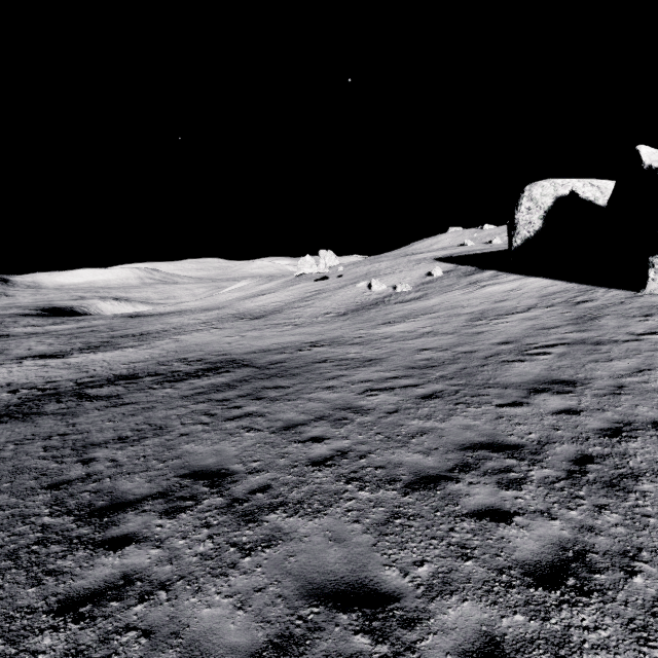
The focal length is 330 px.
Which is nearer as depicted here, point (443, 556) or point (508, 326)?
point (443, 556)

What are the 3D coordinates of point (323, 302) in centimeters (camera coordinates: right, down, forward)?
(-68, -315, 3950)

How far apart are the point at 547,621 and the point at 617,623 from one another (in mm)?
646

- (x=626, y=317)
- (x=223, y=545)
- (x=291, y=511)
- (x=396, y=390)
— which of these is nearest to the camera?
(x=223, y=545)

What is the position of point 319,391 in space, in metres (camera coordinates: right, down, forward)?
(-0.34, 2.16, 11.44)

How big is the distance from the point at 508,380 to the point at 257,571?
334 inches

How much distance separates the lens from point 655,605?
3.40 m

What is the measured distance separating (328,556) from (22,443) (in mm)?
10881

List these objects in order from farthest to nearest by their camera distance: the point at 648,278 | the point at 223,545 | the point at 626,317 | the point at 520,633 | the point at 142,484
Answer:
the point at 648,278
the point at 626,317
the point at 142,484
the point at 223,545
the point at 520,633

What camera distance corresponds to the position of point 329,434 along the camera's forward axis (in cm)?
810

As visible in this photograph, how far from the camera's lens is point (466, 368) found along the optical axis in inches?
452

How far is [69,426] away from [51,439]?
3.82ft

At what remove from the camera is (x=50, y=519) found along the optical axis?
600cm

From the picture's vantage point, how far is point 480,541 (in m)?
4.42

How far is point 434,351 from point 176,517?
1140 centimetres

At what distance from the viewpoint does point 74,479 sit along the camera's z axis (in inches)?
292

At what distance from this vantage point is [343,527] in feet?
16.2

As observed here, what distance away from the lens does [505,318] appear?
17281mm

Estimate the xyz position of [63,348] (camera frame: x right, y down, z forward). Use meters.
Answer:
(-28.73, 2.06, 35.56)

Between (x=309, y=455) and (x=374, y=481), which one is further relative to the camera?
(x=309, y=455)

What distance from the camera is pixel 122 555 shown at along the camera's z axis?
194 inches

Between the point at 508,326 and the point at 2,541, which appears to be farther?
the point at 508,326

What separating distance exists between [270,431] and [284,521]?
3592 mm
